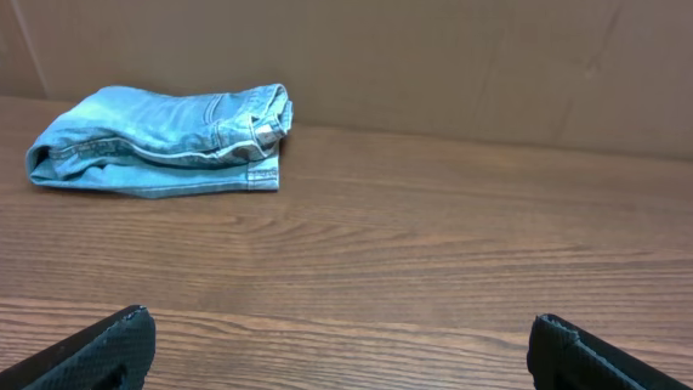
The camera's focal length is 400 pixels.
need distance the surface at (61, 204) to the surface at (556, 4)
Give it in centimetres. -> 63.1 centimetres.
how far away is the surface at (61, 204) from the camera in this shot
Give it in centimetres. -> 39.1 centimetres.
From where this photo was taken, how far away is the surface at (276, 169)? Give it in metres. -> 0.446 metres.
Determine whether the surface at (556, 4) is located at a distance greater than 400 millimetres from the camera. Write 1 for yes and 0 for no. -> 1
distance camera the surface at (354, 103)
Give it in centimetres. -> 60.1 centimetres.
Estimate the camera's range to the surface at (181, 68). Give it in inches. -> 22.6 inches.
